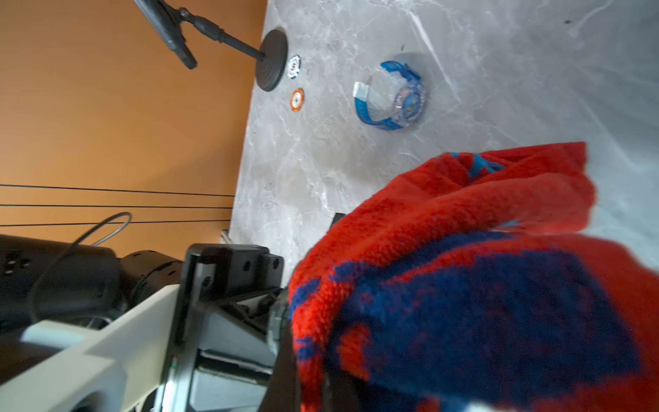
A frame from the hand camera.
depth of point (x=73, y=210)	464 millimeters.
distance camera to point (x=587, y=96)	178 millimeters.
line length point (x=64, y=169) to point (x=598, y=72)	758 millimeters.
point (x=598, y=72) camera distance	174 millimeters.
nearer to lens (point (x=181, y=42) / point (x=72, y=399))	Point (x=72, y=399).
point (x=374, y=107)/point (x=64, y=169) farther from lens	Point (x=64, y=169).
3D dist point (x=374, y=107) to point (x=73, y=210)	621 millimeters.
